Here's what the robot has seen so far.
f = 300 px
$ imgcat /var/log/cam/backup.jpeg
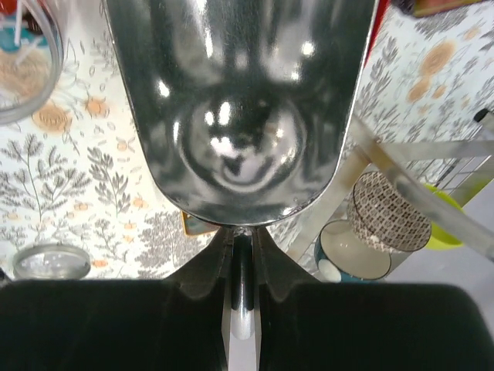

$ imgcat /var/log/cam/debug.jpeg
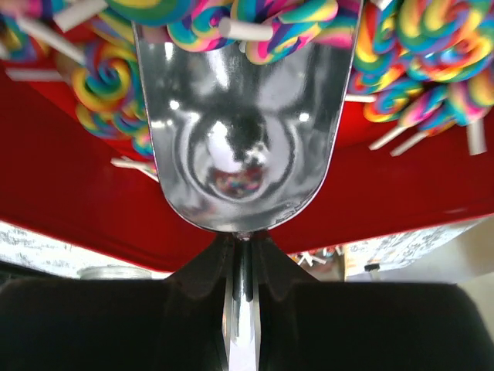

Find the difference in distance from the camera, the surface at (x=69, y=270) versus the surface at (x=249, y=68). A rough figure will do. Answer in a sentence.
In this image, the surface at (x=69, y=270) is behind the surface at (x=249, y=68) by roughly 254 mm.

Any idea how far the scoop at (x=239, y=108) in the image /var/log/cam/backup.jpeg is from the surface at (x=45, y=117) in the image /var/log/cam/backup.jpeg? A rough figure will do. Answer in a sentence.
Between the scoop at (x=239, y=108) in the image /var/log/cam/backup.jpeg and the surface at (x=45, y=117) in the image /var/log/cam/backup.jpeg, the distance is 253 mm.

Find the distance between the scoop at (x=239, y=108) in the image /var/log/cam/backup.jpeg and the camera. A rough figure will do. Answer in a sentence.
The scoop at (x=239, y=108) in the image /var/log/cam/backup.jpeg sits 75 mm from the camera.

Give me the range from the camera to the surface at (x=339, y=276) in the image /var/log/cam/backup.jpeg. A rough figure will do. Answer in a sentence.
The range from the camera to the surface at (x=339, y=276) in the image /var/log/cam/backup.jpeg is 434 mm.

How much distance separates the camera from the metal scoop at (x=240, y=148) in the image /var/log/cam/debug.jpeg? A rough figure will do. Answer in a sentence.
Measured from the camera, the metal scoop at (x=240, y=148) in the image /var/log/cam/debug.jpeg is 109 mm away.

